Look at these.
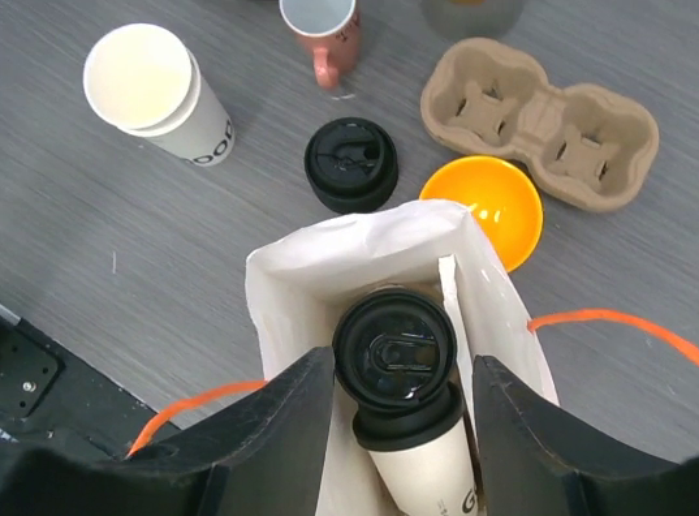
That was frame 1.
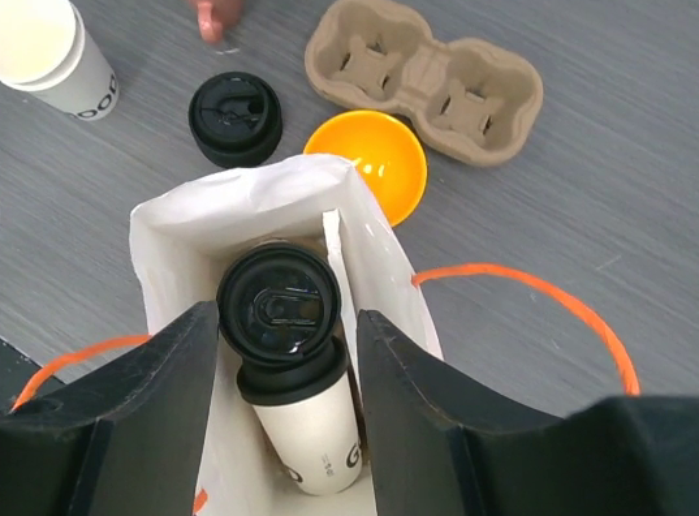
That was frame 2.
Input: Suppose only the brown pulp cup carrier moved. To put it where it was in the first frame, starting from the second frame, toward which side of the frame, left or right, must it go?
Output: right
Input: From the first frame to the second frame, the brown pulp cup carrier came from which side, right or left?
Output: right
